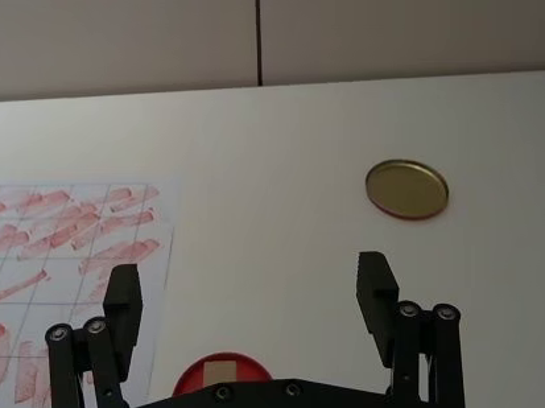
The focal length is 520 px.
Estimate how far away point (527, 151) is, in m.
0.46
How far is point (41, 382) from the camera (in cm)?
32.9
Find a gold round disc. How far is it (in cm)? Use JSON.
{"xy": [408, 189], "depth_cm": 43.4}
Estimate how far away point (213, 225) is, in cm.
41.9
